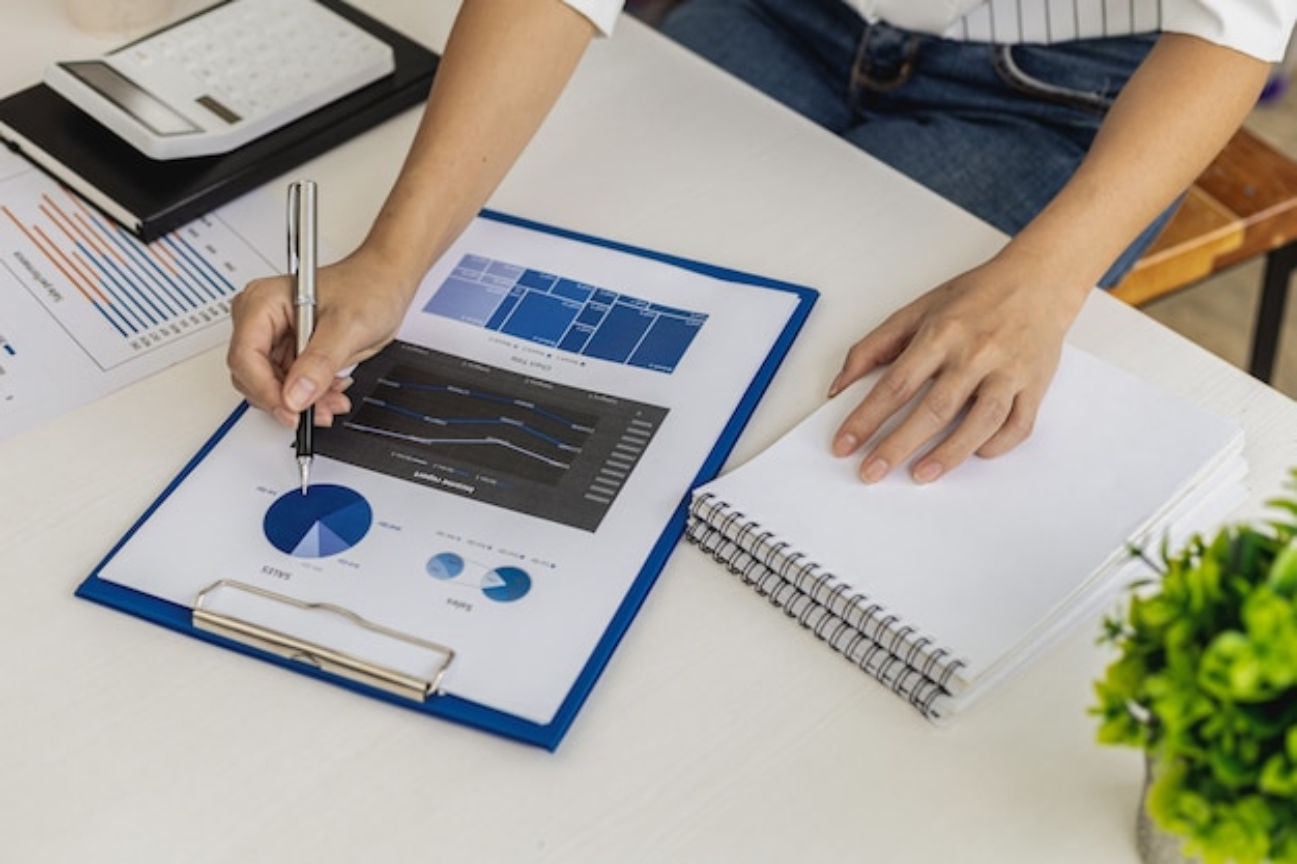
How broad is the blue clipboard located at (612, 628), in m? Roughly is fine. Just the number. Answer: 0.20
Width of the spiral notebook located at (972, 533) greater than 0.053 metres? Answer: yep
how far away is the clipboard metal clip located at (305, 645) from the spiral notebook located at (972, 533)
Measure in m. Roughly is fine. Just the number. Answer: 0.26
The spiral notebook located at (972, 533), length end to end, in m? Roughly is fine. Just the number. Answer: 0.20
